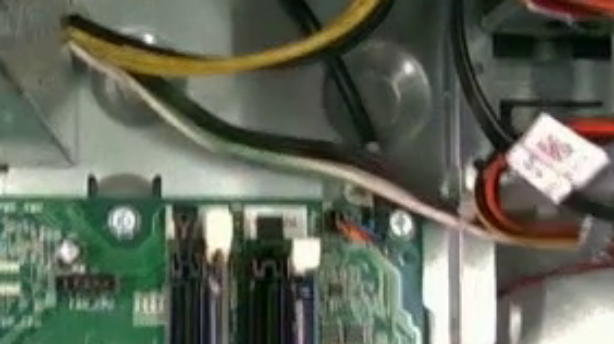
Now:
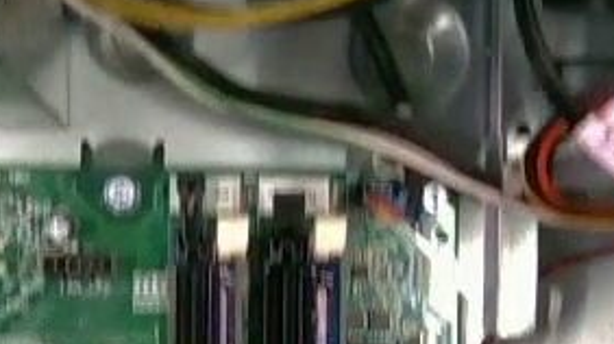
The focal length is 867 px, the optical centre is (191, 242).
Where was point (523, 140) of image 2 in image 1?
[475, 171]
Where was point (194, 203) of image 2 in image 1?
[187, 229]
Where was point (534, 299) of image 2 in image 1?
[494, 314]
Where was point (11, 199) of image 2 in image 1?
[27, 227]
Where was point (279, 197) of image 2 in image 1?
[261, 220]
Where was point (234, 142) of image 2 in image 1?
[222, 176]
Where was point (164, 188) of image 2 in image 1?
[161, 216]
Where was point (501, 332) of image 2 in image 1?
out of view
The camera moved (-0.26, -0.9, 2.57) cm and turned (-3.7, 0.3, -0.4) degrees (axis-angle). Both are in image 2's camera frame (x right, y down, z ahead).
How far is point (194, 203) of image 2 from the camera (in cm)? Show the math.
Same point in image 1: (187, 229)
Lens distortion: small
Without the rotation = (187, 229) rotated by (3.7, -0.3, 0.4) degrees = (183, 173)
Parallax in y = 173 - 203 = -30 px
Pixels from centre = 173 - 242 = -69 px
Depth = (focal length × move down - pixels from centre × move ahead) / parallax = (867 × (-0.9) - (-69) × 2.57) / (-30) = (-780.3 - (-177.33)) / (-30) = -602.97 / (-30) = 20.1 cm
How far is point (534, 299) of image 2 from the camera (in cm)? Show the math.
Same point in image 1: (494, 314)
Lens distortion: small
Without the rotation = (494, 314) rotated by (3.7, -0.3, 0.4) degrees = (488, 260)
Parallax in x = 488 - 534 = -46 px
Pixels from centre = 488 - 191 = 297 px
Depth = (focal length × move right - pixels from centre × move ahead) / parallax = (867 × (-0.26) - 297 × 2.57) / (-46) = (-225.42 - 763.29) / (-46) = -988.71 / (-46) = 21.5 cm
